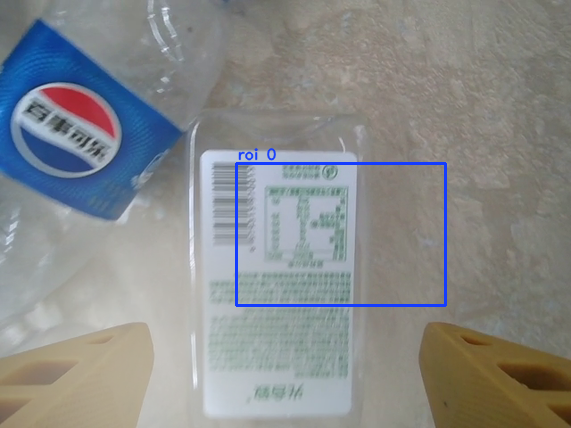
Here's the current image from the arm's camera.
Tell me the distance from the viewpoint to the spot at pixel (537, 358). That's 2.8 inches.
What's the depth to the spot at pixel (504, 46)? 6.2 inches, roughly.
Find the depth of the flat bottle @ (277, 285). 4.7 inches, roughly.
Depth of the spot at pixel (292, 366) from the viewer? Depth: 4.8 inches.
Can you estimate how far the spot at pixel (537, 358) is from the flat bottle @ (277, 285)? ~2.9 inches
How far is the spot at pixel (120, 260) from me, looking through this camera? Estimated at 6.2 inches.
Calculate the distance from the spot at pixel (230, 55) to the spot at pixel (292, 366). Close to 5.1 inches.
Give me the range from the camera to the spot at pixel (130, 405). The depth is 3.3 inches.
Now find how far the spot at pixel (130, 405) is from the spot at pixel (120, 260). About 3.4 inches, straight-line.
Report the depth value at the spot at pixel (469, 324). It's about 6.6 inches away.
